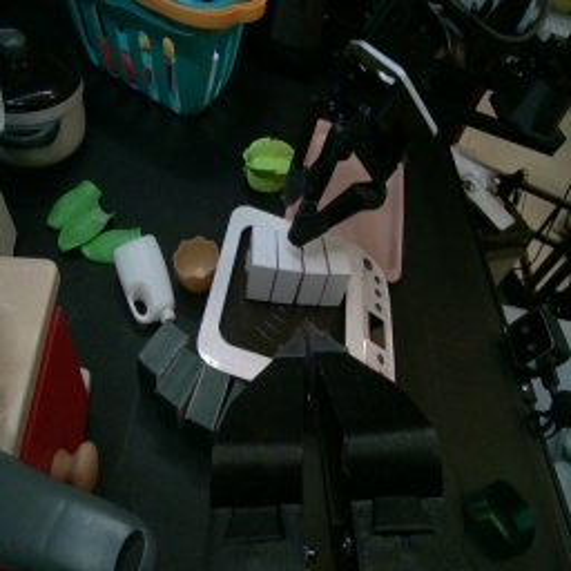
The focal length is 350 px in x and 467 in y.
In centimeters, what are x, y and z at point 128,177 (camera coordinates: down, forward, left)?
(-9.2, 38.4, 17.5)

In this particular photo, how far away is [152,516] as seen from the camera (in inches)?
9.53

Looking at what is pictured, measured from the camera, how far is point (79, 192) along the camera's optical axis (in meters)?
0.353

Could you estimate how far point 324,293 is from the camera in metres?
0.313

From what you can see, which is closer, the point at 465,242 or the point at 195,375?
the point at 195,375

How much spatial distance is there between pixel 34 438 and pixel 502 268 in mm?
966

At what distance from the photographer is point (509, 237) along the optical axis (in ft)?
2.572

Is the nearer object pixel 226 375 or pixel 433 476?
pixel 433 476

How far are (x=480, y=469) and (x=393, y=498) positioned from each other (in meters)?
0.308

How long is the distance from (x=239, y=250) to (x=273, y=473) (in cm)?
27.8

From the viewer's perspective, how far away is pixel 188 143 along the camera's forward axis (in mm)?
434

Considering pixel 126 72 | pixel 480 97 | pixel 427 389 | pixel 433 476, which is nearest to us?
pixel 433 476

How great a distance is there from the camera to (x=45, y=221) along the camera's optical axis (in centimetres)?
33.2

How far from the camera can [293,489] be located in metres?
0.070

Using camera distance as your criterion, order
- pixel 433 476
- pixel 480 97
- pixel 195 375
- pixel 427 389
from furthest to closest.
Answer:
pixel 480 97 → pixel 427 389 → pixel 195 375 → pixel 433 476

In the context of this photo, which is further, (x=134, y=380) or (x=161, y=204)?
(x=161, y=204)

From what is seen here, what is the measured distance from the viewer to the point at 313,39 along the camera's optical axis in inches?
22.84

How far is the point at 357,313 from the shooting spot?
0.326 meters

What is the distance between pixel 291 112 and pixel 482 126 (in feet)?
1.280

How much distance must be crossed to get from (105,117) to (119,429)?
0.982ft

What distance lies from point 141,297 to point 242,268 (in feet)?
0.298

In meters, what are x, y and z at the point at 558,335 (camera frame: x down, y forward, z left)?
(0.037, 0.356, -0.280)

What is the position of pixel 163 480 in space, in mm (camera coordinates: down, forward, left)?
(105, 253, 89)
